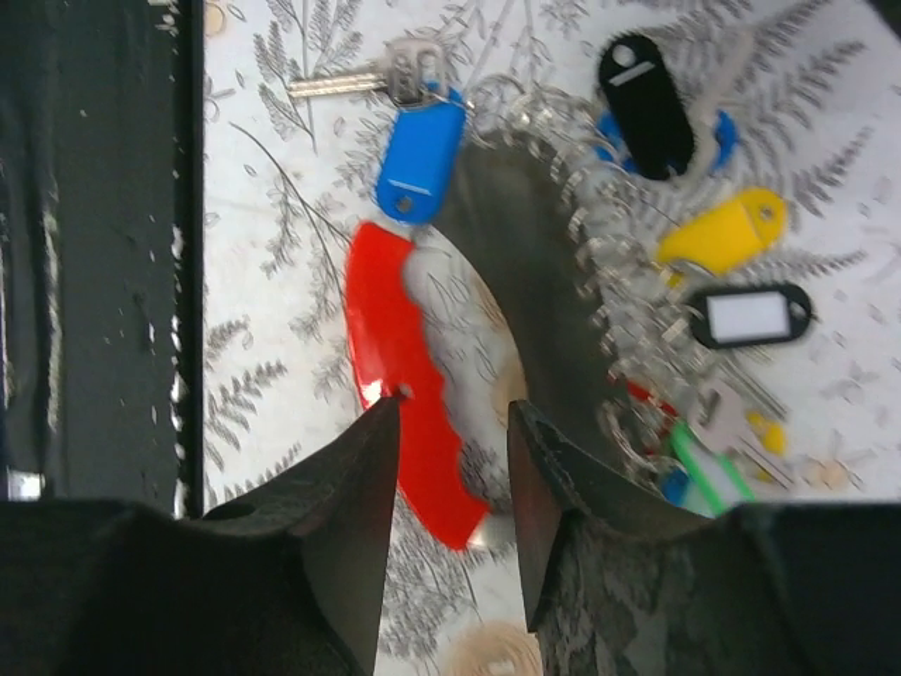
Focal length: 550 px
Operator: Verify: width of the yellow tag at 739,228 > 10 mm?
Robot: yes
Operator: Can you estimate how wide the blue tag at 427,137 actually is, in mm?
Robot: roughly 23 mm
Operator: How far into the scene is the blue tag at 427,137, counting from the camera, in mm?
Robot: roughly 181 mm
